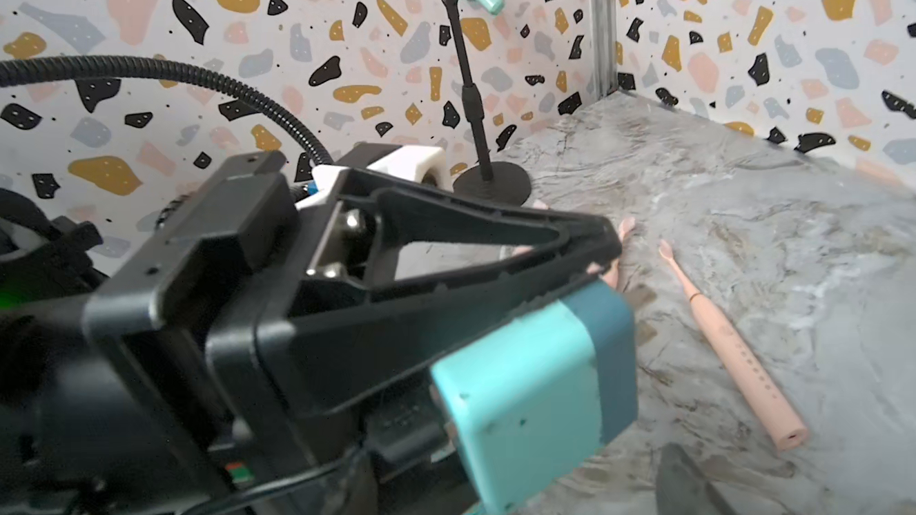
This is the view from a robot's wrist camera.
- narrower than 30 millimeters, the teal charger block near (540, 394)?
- No
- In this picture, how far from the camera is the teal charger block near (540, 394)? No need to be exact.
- Depth: 0.09 meters.
